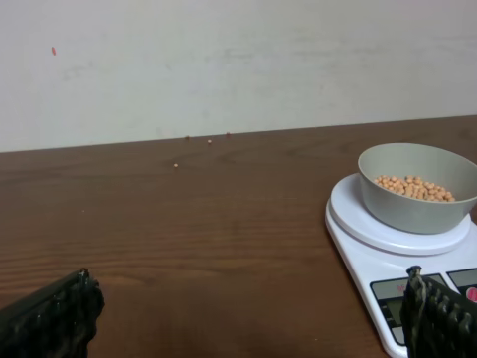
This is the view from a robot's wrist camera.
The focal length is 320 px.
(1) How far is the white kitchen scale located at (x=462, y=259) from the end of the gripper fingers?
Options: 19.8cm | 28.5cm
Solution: 28.5cm
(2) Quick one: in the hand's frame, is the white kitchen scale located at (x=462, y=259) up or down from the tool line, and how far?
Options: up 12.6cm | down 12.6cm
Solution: down 12.6cm
